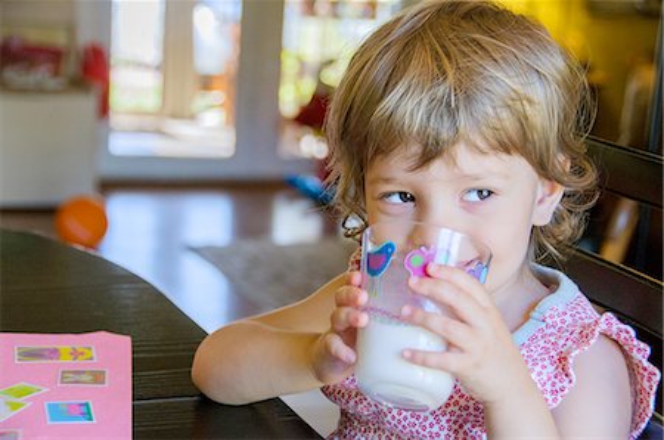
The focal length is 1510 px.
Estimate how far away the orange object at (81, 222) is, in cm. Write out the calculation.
Opposite edges: (81, 195), (81, 247)
Physical size ≈ 15.1 cm
Size in pixels = 247 − 195 = 52 px
Distance from the camera = focal length × physical size / size in pixels = 1510 × 15.1 / 52 = 438.5 cm
